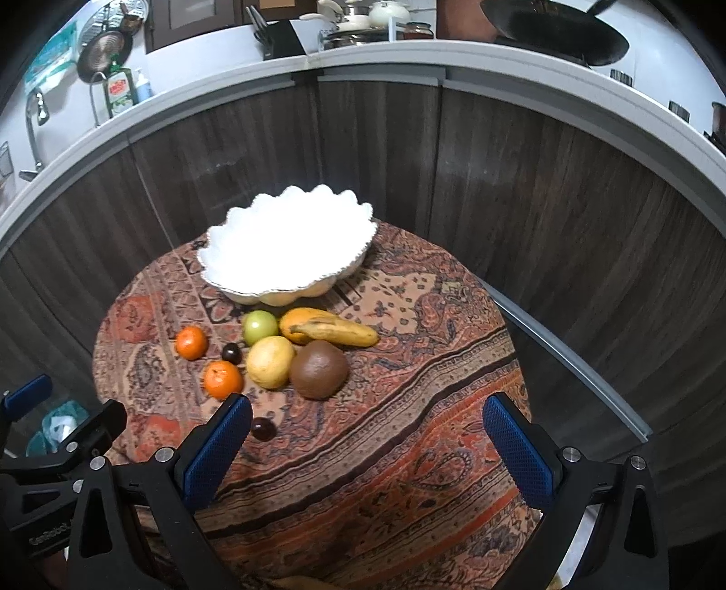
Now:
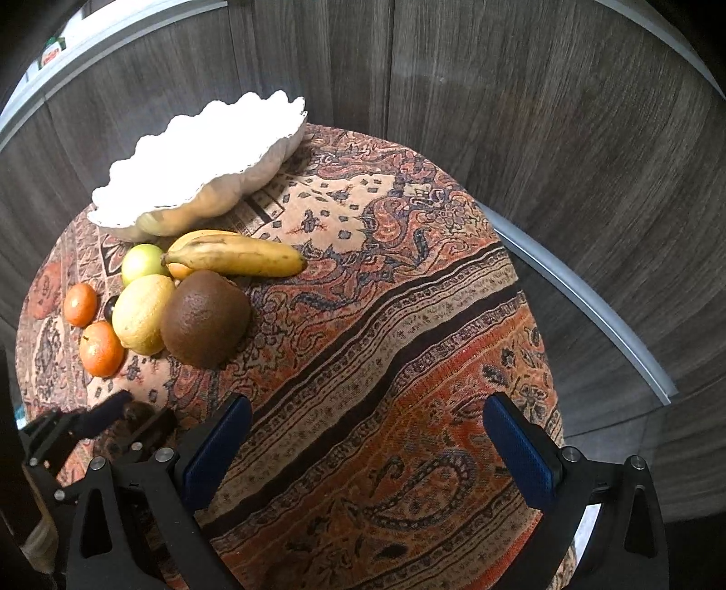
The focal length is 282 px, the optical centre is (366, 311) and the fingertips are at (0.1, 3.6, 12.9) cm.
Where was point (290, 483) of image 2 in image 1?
[368, 467]
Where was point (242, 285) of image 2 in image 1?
[341, 350]
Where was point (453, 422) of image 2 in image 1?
[463, 434]
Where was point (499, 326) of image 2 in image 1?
[495, 382]
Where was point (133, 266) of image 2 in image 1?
[257, 327]
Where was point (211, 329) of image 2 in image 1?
[330, 376]
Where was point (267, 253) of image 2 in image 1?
[359, 333]
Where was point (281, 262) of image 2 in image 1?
[366, 338]
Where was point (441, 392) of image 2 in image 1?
[457, 418]
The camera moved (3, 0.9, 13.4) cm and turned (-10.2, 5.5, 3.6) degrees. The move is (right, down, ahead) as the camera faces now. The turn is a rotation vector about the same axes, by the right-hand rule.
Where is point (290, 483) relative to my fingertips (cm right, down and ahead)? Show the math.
Match in image 1: (368, 467)
Lens distortion: large, but it mostly cancels out here
Corrected for the turn = (368, 467) rotated by (10.2, -5.5, -3.6) degrees = (349, 407)
Shift in y = 407 − 483 = -76 px
Pixels from centre = 407 − 311 = 96 px
Depth = (focal length × move down − pixels from centre × move ahead) ÷ shift = (282 × 0.9 − 96 × 13.4) ÷ (-76) = (253.8 − 1286.4) ÷ (-76) = -1032.6 ÷ (-76) = 13.6 cm
Right of the camera ≈ -4.4 cm
Down from the camera ≈ 9.9 cm
Offset = (right, down, depth) − fingertips = (-4.4, 9.9, 13.6) − (0.1, 3.6, 12.9) = (-4.5, 6.3, 0.7) cm
Between the fingers? no
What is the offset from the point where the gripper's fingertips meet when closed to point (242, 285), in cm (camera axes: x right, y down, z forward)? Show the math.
Match in image 1: (341, 350)
Lens distortion: too large to triangulate
Depth by eye ≈ 20.4 cm
Right of the camera ≈ -9.7 cm
Down from the camera ≈ -2.1 cm
Offset = (right, down, depth) − fingertips = (-9.7, -2.1, 20.4) − (0.1, 3.6, 12.9) = (-9.8, -5.7, 7.5) cm
Between the fingers? no
